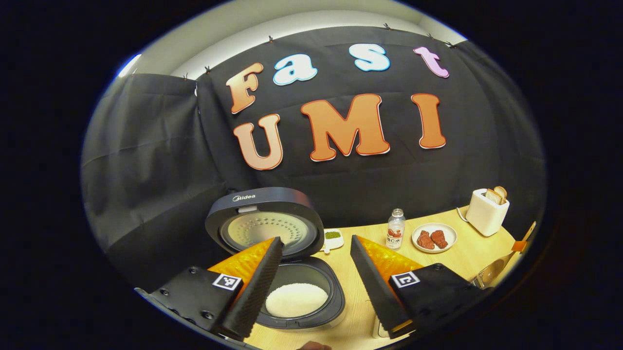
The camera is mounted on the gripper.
[request] Is pixel (223, 123) located more distant from the camera compared to pixel (204, 244)? Write 1 for yes and 0 for no.
[reply] 1
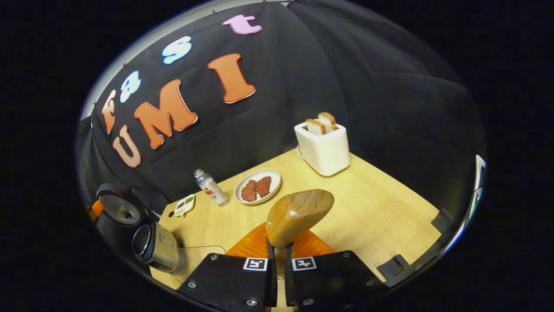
[request] Is pixel (309, 154) located more distant from the camera compared to pixel (391, 196)? Write 1 for yes and 0 for no.
[reply] 1
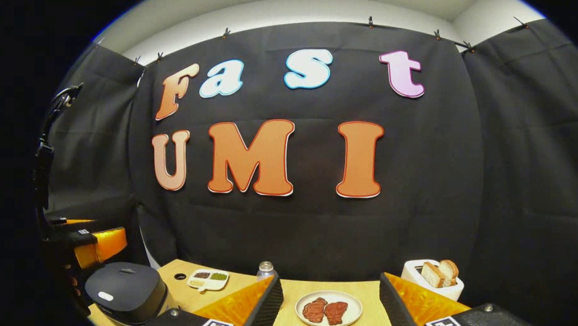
[request] Is pixel (412, 135) located more distant from the camera compared to pixel (264, 92)? Write 1 for yes and 0 for no.
[reply] 0
